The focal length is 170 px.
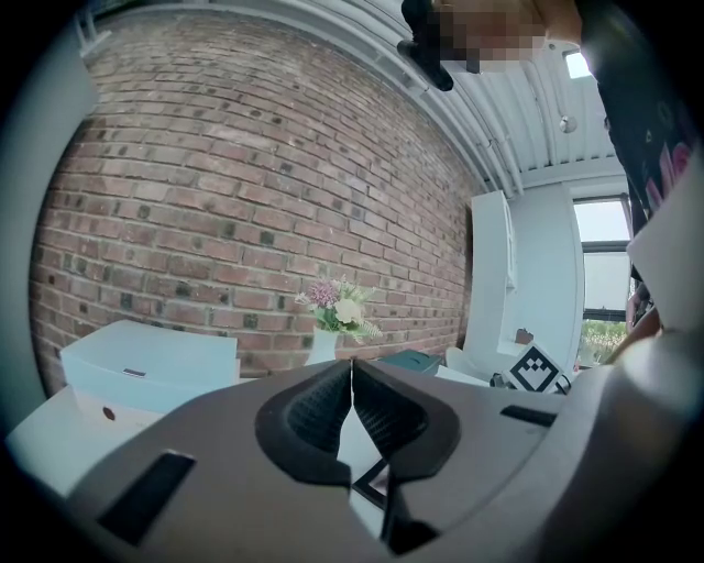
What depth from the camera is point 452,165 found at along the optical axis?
116.3cm

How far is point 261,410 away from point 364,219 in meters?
0.66

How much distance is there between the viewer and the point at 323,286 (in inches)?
12.88

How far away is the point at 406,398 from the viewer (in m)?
0.06

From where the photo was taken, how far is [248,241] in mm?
411

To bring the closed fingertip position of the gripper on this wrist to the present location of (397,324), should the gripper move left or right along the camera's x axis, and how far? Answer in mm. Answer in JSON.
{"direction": "right", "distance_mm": 197}

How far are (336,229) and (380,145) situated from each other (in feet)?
1.75

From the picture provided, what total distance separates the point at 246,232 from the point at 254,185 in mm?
147

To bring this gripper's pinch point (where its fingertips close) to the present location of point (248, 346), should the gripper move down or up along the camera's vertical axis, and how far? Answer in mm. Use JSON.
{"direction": "down", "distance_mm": 140}

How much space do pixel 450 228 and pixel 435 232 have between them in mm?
242

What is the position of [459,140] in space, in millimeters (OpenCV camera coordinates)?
(1079, -1430, 1234)

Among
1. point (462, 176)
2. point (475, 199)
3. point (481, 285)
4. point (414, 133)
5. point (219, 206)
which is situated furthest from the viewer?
point (462, 176)

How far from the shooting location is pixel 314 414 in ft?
0.21

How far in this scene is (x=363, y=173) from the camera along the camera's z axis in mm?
628

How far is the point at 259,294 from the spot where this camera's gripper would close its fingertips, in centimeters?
42.3

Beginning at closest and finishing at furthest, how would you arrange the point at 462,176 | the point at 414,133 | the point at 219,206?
the point at 219,206, the point at 414,133, the point at 462,176

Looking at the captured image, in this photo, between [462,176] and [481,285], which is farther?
[462,176]

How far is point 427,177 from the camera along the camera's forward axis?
2.971 ft

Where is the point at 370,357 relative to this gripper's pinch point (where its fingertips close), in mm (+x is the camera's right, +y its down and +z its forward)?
(61, 277, 550)

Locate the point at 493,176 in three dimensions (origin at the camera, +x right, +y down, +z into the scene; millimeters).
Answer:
(1742, -1291, 1516)

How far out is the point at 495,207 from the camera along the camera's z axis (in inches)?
40.01

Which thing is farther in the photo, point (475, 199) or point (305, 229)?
point (475, 199)

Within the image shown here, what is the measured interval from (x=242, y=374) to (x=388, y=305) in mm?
599

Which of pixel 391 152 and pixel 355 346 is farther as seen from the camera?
pixel 391 152

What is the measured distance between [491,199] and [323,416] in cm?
165.5

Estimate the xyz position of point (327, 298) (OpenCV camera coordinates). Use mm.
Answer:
(-51, 37, 318)

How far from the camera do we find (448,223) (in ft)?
3.40
